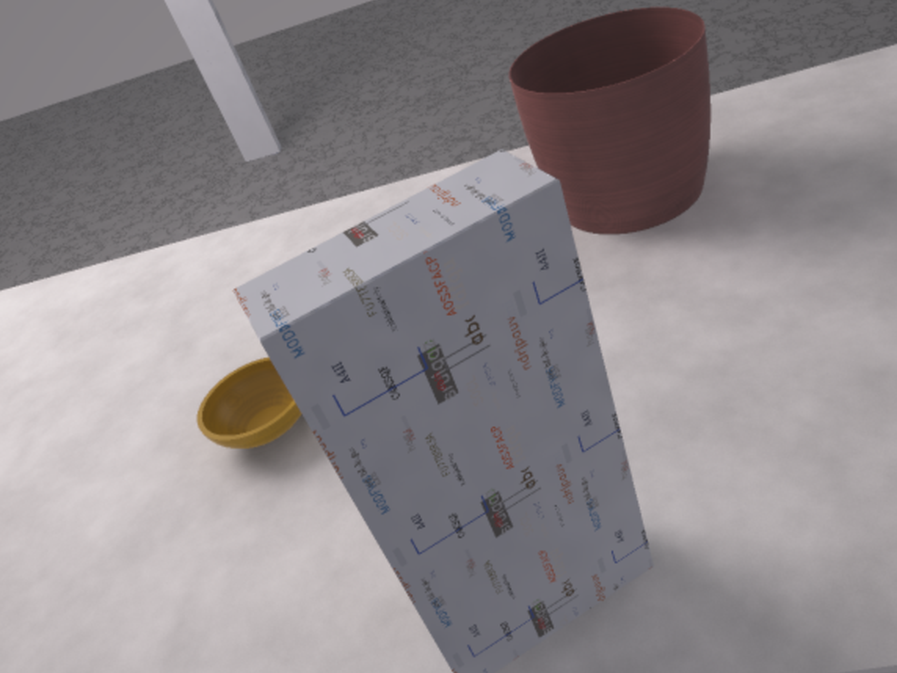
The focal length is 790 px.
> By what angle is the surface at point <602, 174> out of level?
85 degrees
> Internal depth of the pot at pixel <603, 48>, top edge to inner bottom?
130 mm
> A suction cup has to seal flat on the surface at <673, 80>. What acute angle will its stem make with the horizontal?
0 degrees
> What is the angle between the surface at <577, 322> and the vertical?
0 degrees
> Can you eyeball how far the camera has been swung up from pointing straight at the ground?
54 degrees
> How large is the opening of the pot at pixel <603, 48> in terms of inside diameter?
156 mm
